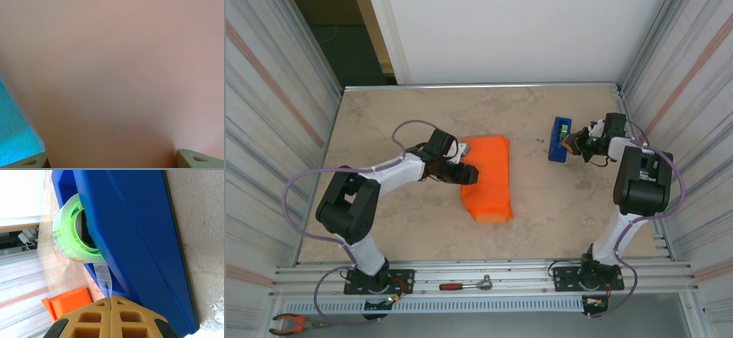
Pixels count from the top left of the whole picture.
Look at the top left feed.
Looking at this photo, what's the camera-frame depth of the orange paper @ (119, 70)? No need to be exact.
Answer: Around 4 inches.
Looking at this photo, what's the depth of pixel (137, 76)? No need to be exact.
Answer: Around 4 inches.
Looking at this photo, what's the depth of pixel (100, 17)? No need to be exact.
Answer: Around 4 inches.
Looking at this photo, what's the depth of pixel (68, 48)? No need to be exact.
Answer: Around 3 inches.
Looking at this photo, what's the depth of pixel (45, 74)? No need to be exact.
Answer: Around 3 inches.
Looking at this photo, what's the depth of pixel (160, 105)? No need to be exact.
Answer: Around 4 inches.
